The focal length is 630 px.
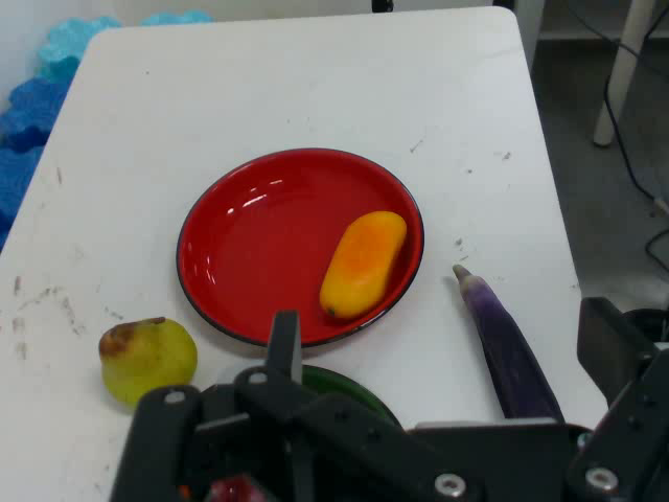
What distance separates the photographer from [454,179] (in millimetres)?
695

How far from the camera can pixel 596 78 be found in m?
2.024

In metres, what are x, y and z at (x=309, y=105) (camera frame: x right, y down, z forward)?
(-0.032, -0.181, 0.789)

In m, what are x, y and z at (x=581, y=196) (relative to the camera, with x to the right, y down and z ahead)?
(0.676, -0.149, 1.747)

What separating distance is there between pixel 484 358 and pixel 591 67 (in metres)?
1.786

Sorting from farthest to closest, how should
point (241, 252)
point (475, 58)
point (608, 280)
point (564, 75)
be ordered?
point (564, 75), point (608, 280), point (475, 58), point (241, 252)

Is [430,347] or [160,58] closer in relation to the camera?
[430,347]

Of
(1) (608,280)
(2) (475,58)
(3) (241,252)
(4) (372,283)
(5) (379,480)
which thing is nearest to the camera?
(5) (379,480)

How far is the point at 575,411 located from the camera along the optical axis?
0.528 meters

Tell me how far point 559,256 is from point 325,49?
0.429 meters

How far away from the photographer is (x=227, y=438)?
12.5 cm

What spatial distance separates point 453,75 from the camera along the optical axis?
80.1 centimetres

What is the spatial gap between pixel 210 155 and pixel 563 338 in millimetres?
439

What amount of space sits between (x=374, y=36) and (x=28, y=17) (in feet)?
1.933

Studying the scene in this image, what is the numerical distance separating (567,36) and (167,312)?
1.900 m

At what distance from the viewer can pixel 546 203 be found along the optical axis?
66.5 centimetres

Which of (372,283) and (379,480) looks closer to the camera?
(379,480)

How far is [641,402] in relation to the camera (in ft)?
0.371

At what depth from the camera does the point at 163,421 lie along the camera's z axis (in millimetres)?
118

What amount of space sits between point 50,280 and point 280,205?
0.247 m

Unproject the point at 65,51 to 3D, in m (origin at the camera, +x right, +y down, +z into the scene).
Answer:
(-0.452, -0.333, 1.069)

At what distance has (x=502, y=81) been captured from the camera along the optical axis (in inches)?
31.07

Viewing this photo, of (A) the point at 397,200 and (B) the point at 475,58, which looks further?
(B) the point at 475,58
